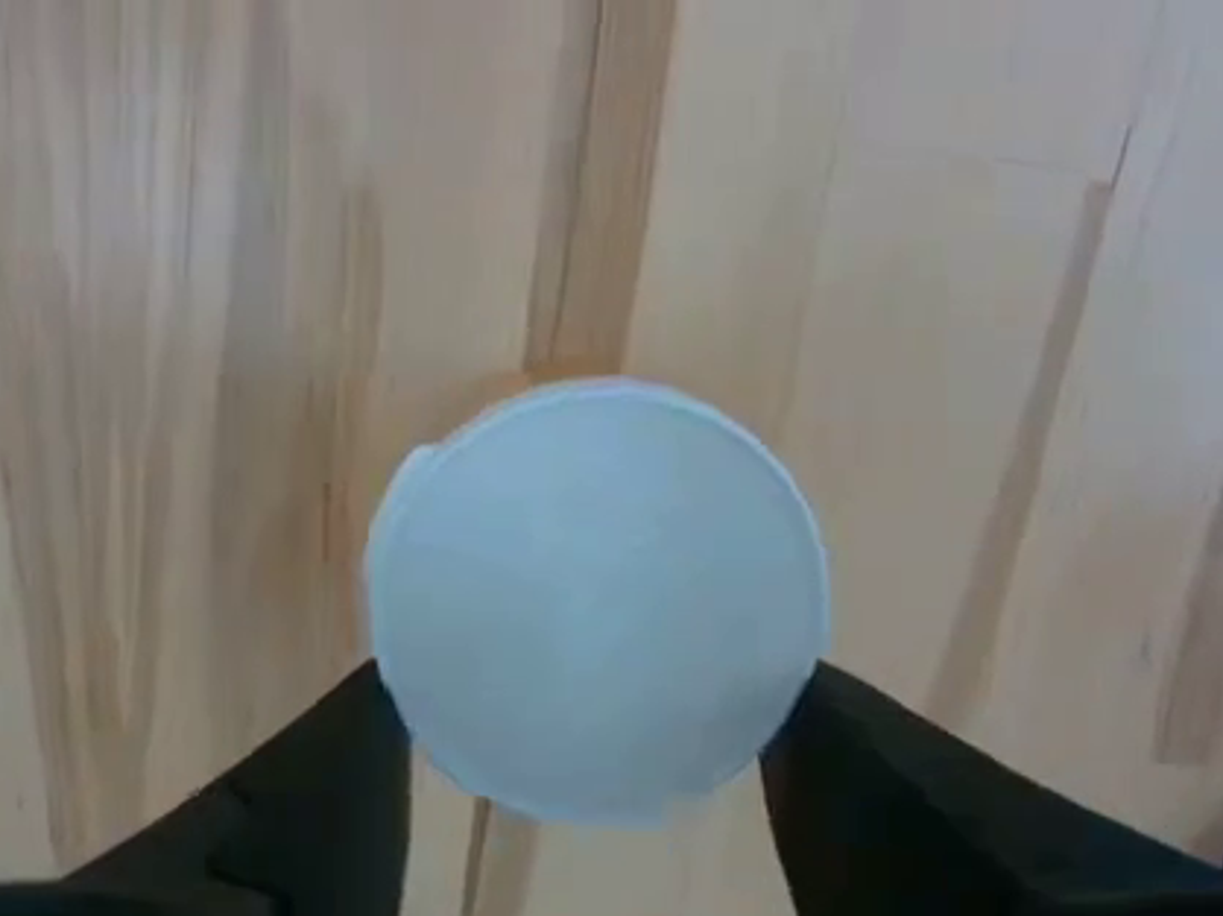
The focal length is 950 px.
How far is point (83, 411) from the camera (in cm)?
14.9
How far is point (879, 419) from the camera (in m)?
0.152
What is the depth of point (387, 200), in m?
0.142
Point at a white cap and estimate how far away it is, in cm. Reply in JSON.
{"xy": [592, 560], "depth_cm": 9.0}
